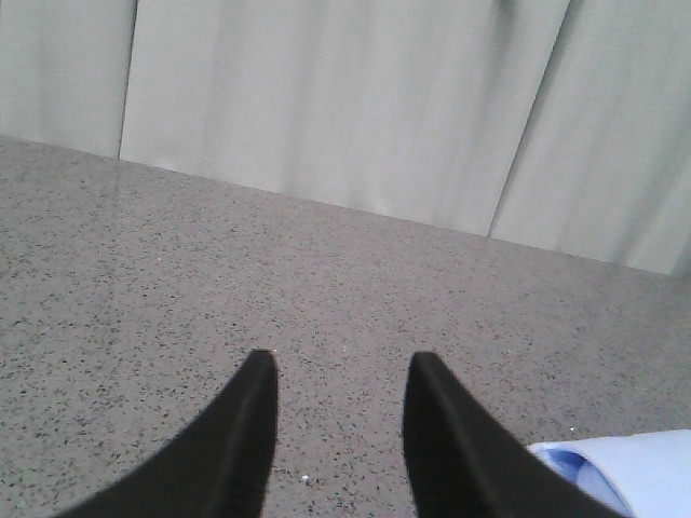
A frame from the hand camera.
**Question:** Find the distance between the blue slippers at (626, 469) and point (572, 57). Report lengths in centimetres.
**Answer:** 44.3 centimetres.

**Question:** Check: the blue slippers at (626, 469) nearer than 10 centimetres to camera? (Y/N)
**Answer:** N.

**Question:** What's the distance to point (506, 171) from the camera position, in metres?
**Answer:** 0.626 metres.

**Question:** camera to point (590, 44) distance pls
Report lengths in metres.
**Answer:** 0.566 metres.

